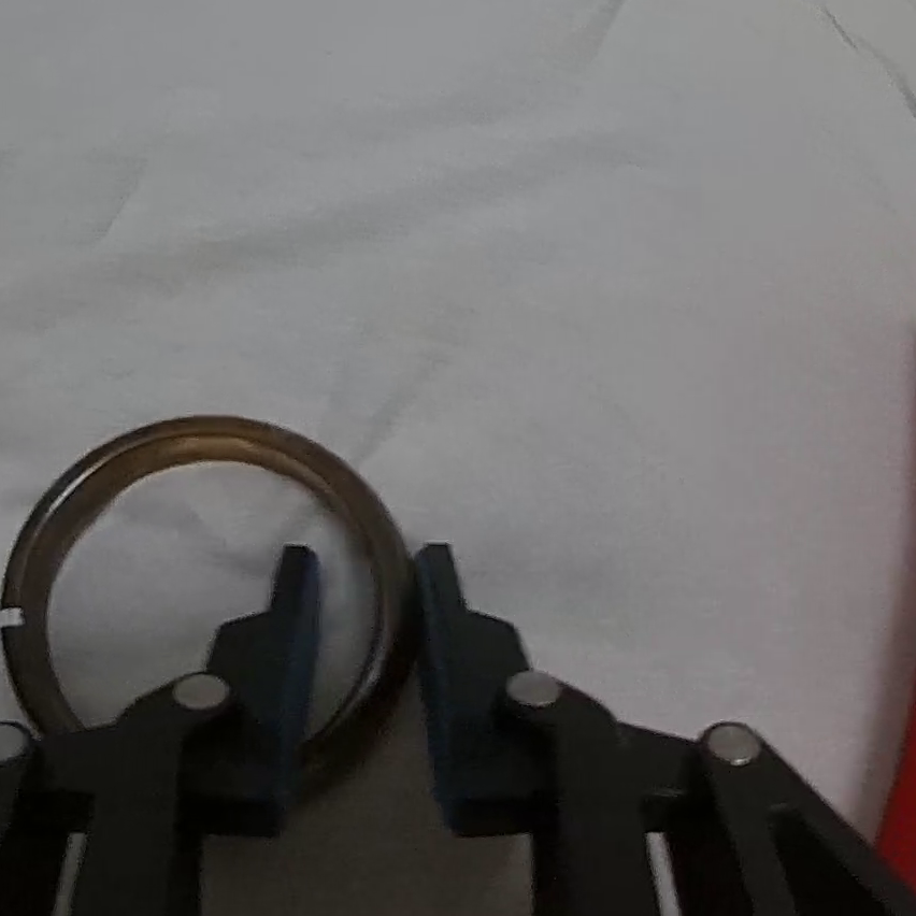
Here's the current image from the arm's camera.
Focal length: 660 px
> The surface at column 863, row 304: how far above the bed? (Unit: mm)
0 mm
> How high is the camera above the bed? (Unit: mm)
109 mm
